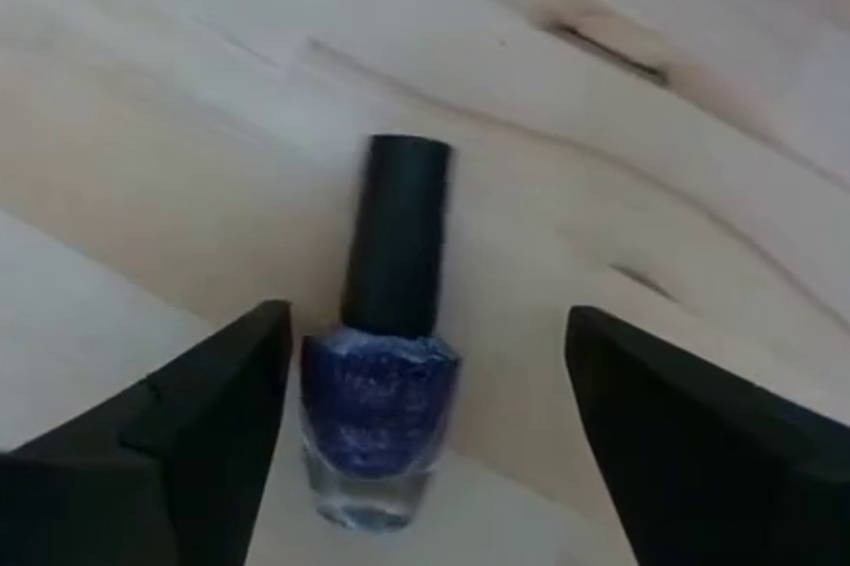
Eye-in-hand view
For the nail polish bottle located at (380,367), what's the left/right correction for the gripper? Roughly is fine. Tell me briefly.
0.01 m left, more or less.
